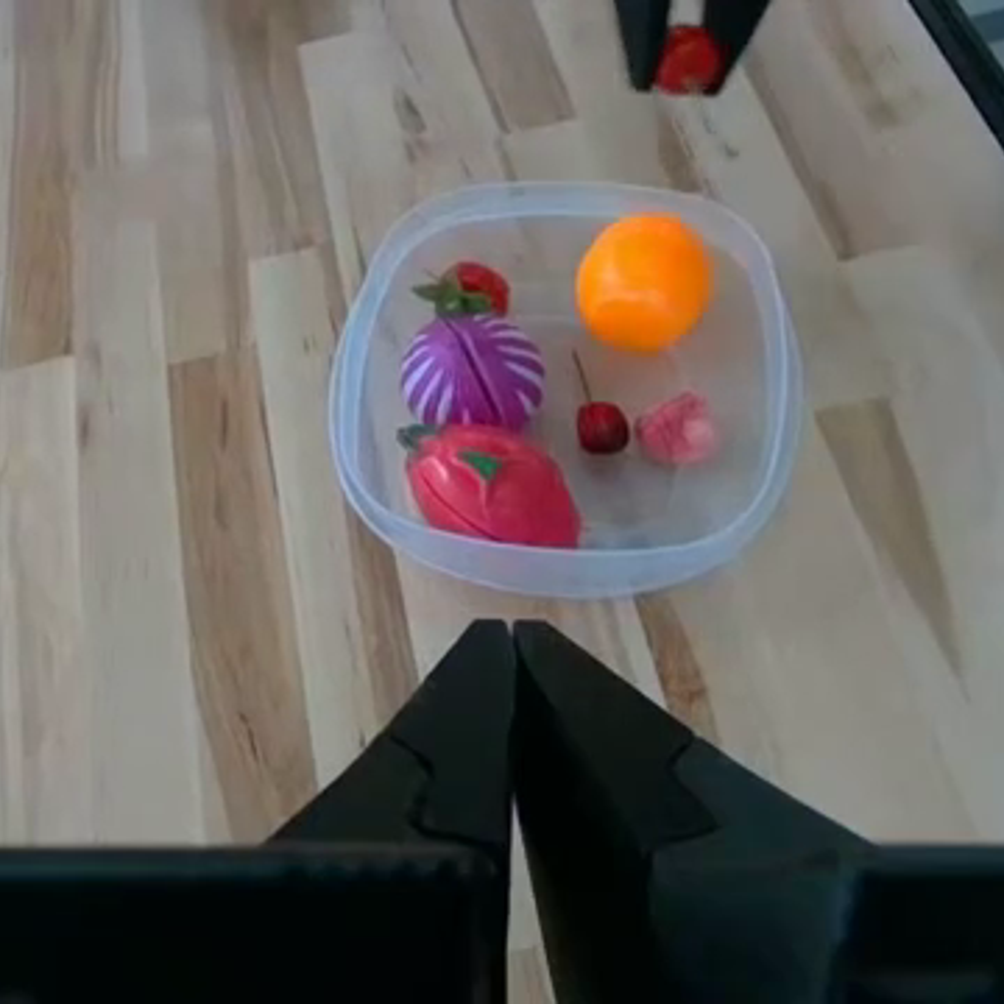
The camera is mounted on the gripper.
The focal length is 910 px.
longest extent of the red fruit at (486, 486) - 0.06m
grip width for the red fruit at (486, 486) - 0.04m
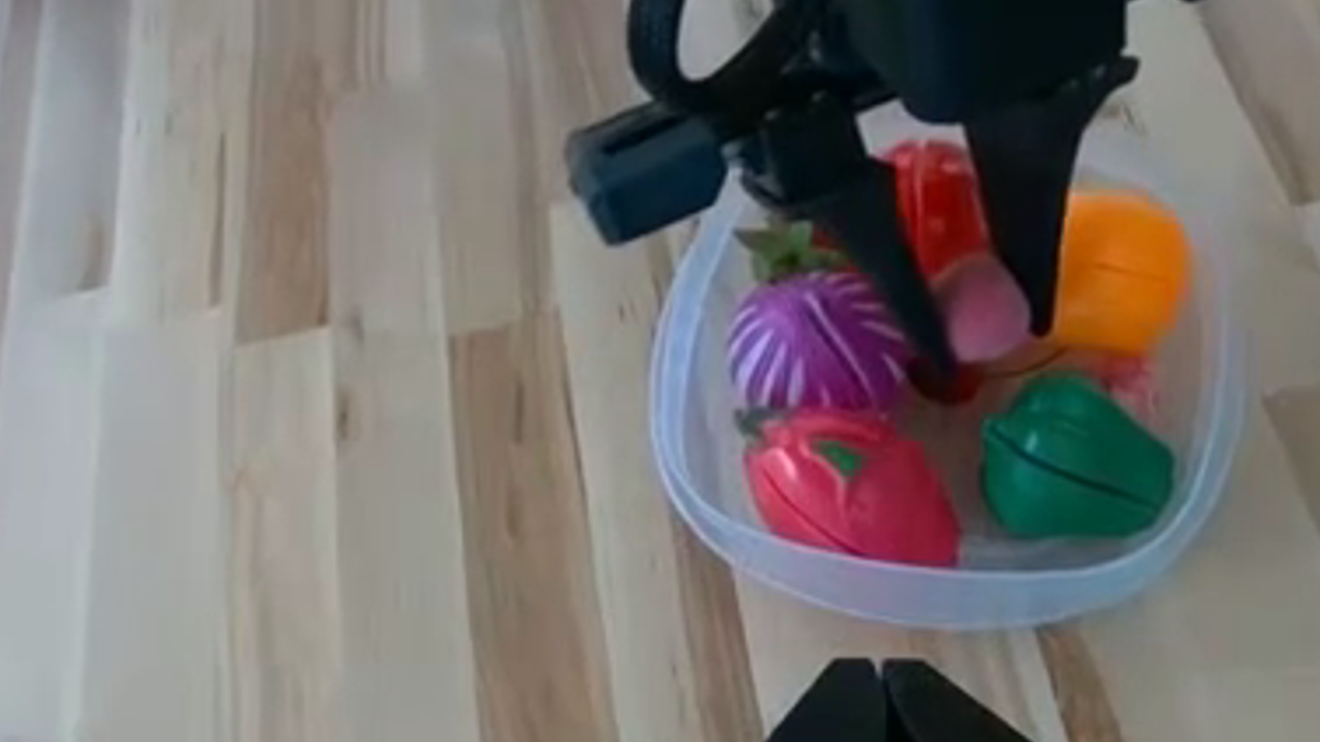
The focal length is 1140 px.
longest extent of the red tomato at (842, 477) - 0.06m
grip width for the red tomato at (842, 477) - 0.04m
